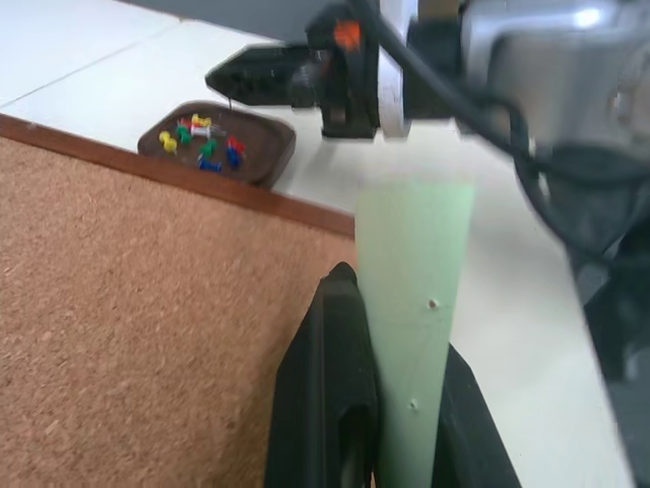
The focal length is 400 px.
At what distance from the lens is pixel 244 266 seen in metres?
0.184

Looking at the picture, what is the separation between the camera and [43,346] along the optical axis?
0.142 metres

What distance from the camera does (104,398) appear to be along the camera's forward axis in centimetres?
13.3

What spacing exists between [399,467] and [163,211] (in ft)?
0.580

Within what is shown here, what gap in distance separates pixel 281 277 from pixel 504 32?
0.137 meters

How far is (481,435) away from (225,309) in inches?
4.98

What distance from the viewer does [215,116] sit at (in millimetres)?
278

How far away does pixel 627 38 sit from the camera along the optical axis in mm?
146

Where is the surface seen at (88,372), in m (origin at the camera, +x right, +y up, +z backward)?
(-0.082, -0.043, -0.138)

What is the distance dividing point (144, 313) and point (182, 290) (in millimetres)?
18

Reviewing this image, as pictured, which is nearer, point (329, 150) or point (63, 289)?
point (63, 289)

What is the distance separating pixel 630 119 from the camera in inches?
6.38

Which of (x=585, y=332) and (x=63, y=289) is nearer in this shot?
(x=63, y=289)

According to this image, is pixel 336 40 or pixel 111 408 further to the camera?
pixel 336 40

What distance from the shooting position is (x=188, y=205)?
0.682 ft

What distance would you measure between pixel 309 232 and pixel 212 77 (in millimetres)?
102

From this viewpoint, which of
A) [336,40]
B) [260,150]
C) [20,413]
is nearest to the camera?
[20,413]

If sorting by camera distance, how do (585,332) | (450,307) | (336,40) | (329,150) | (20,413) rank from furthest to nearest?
(329,150), (585,332), (336,40), (20,413), (450,307)

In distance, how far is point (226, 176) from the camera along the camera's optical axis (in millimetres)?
234

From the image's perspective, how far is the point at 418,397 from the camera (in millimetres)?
60

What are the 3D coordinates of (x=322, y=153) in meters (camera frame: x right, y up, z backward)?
(-0.002, 0.068, -0.285)

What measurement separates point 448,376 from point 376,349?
12 millimetres

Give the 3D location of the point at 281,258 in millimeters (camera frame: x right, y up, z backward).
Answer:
(-21, -5, -192)
